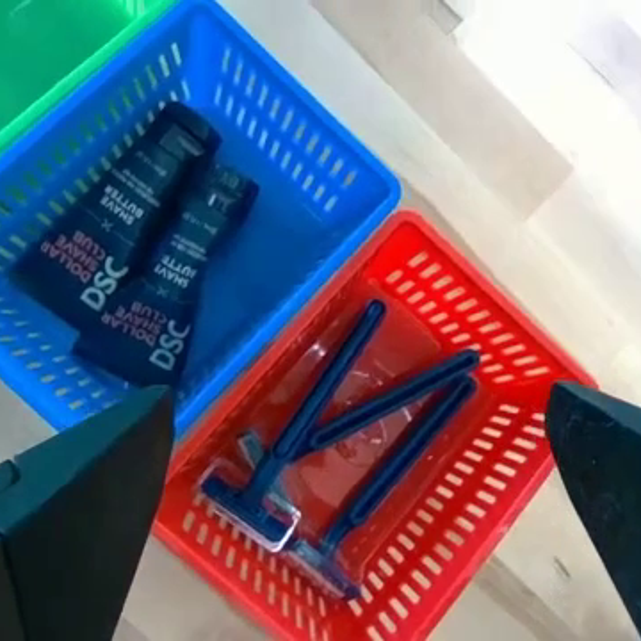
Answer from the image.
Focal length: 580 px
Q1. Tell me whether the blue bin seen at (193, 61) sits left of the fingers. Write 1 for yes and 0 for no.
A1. 1

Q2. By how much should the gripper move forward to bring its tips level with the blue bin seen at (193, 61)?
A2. 0.172m.

